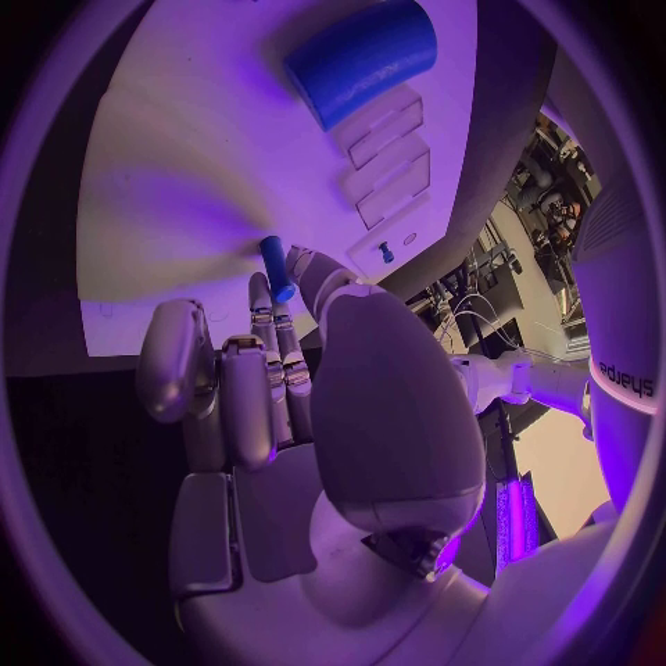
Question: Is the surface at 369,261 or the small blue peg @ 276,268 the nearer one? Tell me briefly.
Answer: Should be the small blue peg @ 276,268.

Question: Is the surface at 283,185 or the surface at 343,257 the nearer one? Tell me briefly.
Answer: Should be the surface at 283,185.

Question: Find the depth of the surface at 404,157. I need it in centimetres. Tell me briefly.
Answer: Close to 10.2 centimetres.

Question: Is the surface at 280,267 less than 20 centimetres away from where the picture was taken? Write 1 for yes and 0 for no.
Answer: 1

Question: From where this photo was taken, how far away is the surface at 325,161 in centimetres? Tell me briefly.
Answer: Around 10.4 centimetres.

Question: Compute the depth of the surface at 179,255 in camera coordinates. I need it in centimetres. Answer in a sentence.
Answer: I'd estimate 10.1 centimetres.

